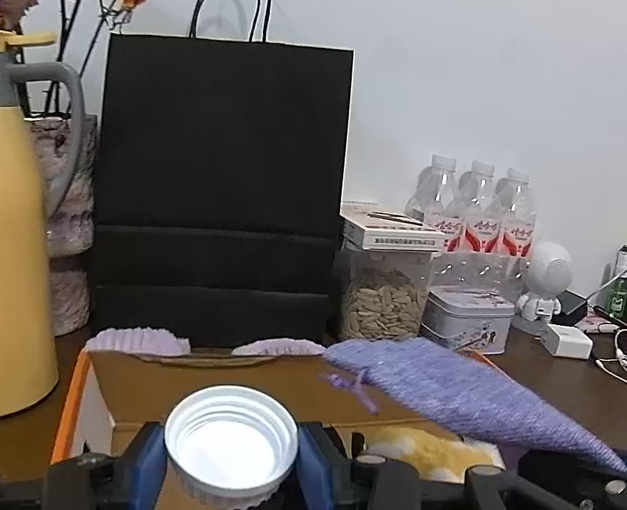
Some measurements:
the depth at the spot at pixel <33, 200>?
36.9 cm
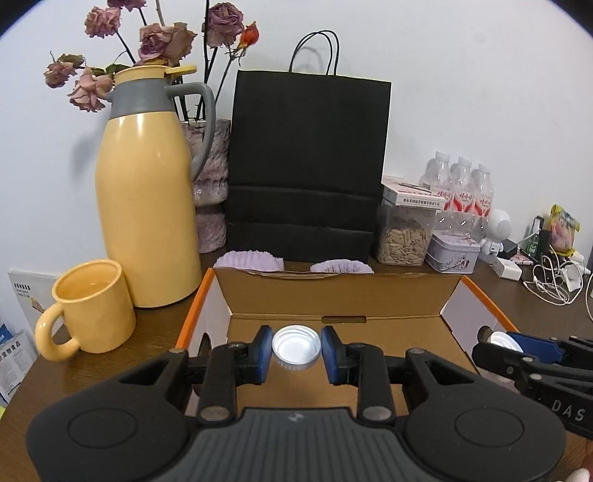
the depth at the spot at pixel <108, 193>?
26.0 cm
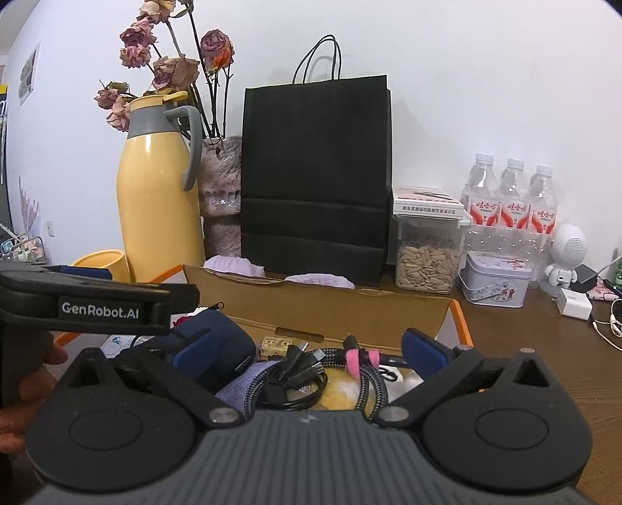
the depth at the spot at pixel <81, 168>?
81.1 cm
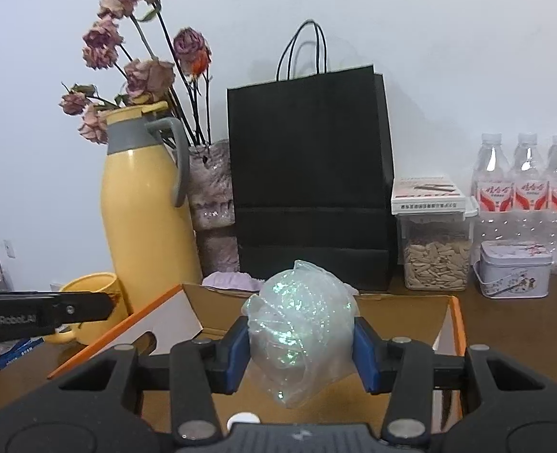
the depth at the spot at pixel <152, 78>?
49.5 cm
